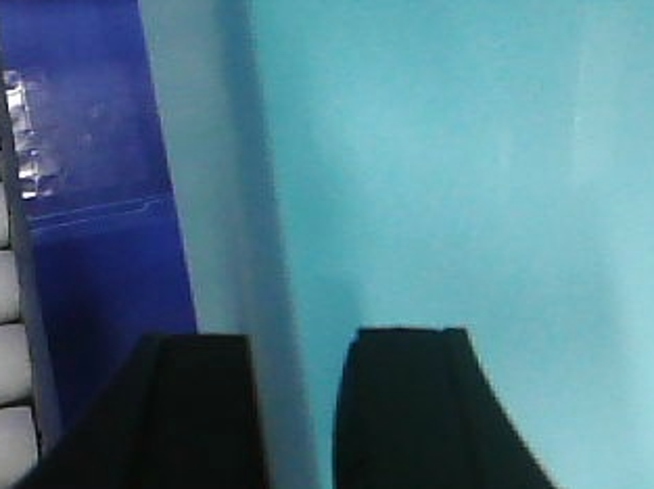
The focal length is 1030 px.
Of the two, the spot at pixel (538, 130) and the spot at pixel (320, 469), the farther is the spot at pixel (538, 130).
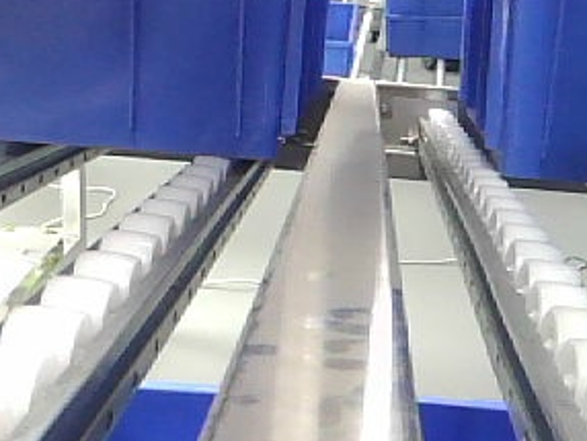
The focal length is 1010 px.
Of the two, the spot at pixel (87, 335) and the spot at pixel (393, 413), the farther is the spot at pixel (87, 335).
